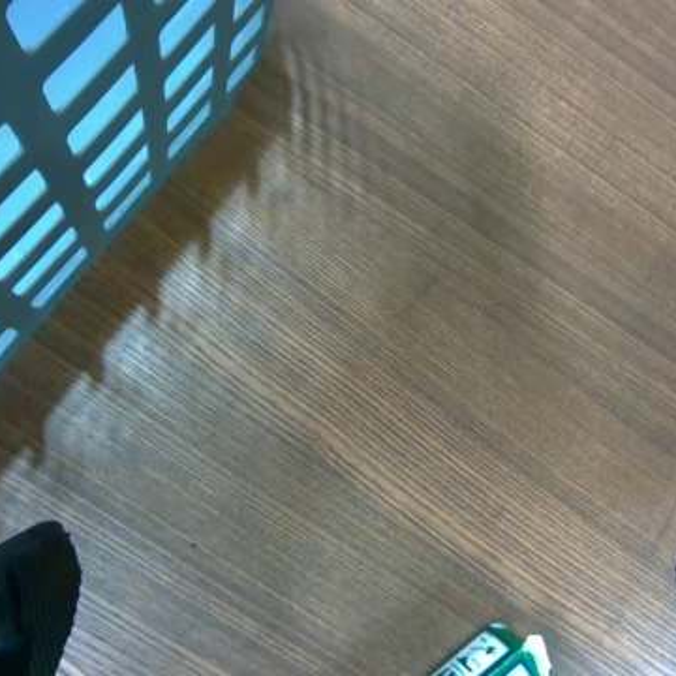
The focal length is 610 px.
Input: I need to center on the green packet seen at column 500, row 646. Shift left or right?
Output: right
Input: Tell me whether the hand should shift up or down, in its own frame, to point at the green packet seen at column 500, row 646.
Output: It's down.
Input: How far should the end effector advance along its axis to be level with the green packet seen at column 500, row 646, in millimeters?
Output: I'd say 95 millimeters.
